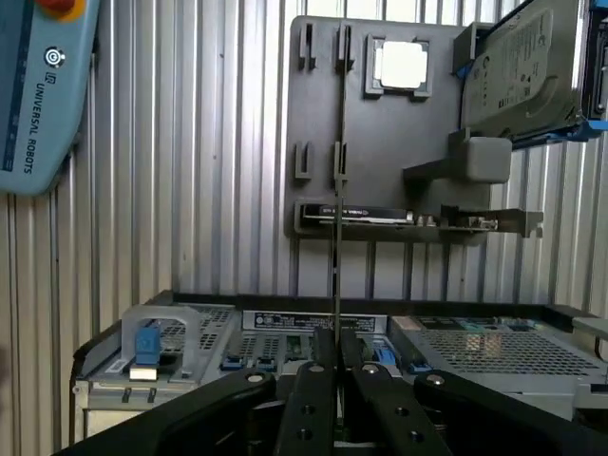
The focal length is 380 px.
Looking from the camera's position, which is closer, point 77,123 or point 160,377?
point 160,377

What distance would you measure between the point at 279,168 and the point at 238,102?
0.077 m

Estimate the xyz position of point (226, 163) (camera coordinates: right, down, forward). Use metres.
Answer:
(-0.076, -0.068, 0.371)

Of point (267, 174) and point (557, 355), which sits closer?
point (557, 355)

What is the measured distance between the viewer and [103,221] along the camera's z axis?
36.9 cm

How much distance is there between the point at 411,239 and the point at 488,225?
92 mm

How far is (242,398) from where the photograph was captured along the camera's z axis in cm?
9.4

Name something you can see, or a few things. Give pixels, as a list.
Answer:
- ram (337, 228)

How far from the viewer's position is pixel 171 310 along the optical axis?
0.244 m

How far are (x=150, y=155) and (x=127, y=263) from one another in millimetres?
110

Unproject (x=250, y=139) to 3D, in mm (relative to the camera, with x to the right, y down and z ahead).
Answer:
(-52, -92, 370)

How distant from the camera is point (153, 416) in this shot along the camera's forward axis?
82 mm

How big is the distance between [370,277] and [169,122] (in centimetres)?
25.5

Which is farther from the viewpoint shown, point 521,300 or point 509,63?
point 521,300

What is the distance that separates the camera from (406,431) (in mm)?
75

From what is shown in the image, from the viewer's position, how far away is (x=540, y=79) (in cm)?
25.7

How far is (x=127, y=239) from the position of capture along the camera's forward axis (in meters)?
0.371

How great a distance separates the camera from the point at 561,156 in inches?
15.32
